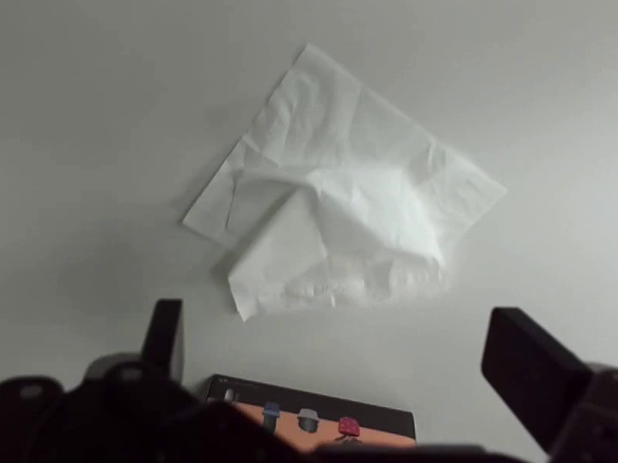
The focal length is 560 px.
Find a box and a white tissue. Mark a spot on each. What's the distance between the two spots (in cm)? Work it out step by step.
Box: at (312, 419), depth ≈ 62.9 cm
White tissue: at (349, 200), depth ≈ 48.3 cm
Gap across the image ≈ 22.9 cm
Depth gap = 62.9 - 48.3 = 14.6 cm
Distance = sqrt(gap across the image^2 + depth gap^2) = sqrt(22.9^2 + 14.6^2) = 27.2 cm
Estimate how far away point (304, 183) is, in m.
0.477
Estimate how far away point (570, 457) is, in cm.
8.6
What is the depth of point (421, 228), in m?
0.502
